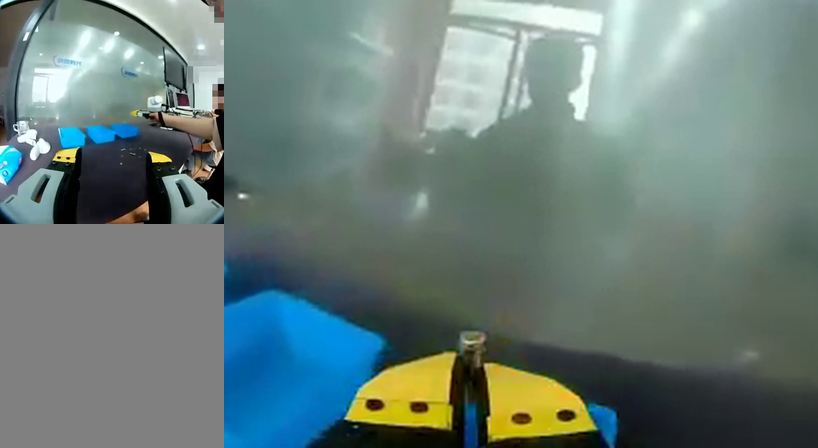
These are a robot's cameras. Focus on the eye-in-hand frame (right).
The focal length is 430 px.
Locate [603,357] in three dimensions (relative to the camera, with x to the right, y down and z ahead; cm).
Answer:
(9.7, 15.8, 47.7)

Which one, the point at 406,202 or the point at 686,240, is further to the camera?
the point at 406,202

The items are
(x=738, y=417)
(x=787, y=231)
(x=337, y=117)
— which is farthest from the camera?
(x=337, y=117)

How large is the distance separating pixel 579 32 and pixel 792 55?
260 mm

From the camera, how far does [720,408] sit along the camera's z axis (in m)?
0.38

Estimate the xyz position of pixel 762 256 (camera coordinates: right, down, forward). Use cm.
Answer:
(28.2, 4.8, 44.3)

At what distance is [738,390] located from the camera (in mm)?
423

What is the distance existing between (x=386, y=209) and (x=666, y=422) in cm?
39.8

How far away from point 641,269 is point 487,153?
0.22 metres

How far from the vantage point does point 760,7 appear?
0.39 m

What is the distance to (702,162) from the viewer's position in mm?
438

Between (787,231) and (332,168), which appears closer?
(787,231)

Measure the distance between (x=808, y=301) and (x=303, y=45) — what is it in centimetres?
74.7

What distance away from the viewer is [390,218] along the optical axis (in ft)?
1.68

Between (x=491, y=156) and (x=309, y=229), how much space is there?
0.28 m

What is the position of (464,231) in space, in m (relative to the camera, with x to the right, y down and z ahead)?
(-0.065, 0.009, 0.497)

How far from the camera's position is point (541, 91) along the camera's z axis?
0.46m

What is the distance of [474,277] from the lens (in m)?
0.51

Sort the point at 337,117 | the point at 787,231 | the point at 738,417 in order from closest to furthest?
1. the point at 738,417
2. the point at 787,231
3. the point at 337,117

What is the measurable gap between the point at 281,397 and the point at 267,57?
0.49m

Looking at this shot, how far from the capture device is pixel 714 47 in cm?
41.3

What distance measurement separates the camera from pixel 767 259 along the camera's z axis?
0.44 m

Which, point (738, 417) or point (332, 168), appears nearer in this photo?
point (738, 417)
